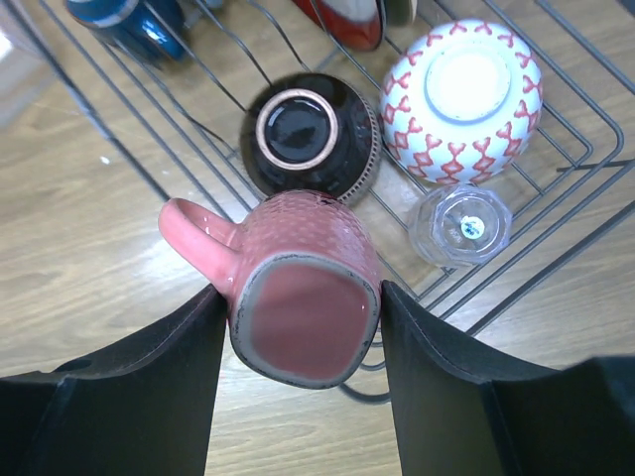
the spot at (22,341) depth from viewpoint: 40.2 centimetres
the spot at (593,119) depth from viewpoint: 29.9 centimetres
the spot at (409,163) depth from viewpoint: 28.9 centimetres
